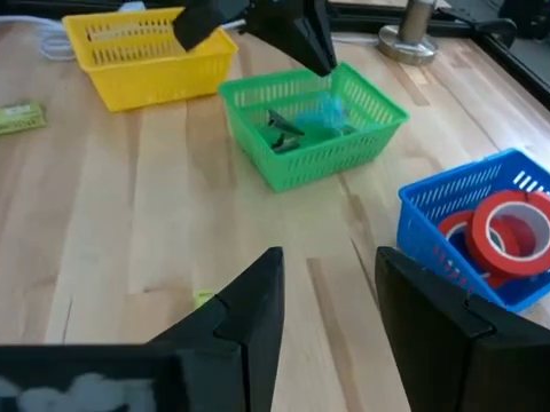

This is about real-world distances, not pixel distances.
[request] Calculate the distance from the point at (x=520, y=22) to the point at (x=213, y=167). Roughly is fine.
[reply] roughly 365 cm
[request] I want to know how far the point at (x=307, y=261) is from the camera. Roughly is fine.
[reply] 30 cm from the camera.
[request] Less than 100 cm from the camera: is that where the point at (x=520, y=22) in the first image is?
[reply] no
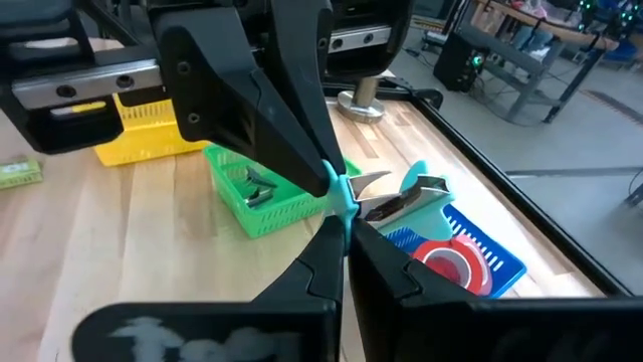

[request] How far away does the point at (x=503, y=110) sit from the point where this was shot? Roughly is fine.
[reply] The camera is 328 cm from the point at (x=503, y=110).
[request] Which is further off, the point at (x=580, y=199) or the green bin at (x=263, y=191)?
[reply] The point at (x=580, y=199) is deeper.
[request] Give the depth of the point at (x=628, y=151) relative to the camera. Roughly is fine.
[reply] Somewhere near 326 cm.
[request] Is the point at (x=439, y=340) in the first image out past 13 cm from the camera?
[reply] no
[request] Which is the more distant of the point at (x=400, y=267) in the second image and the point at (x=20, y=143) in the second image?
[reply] The point at (x=20, y=143) in the second image is further away.
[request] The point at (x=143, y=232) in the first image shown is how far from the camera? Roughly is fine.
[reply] Approximately 30 cm.
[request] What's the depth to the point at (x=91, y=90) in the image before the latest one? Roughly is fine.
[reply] Looks like 42 cm.
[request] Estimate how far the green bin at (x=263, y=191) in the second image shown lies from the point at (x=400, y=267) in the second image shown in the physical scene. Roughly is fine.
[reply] 34 cm
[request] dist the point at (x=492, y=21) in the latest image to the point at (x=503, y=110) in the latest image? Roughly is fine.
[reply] Close to 93 cm.
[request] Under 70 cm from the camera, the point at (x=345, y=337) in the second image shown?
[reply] yes
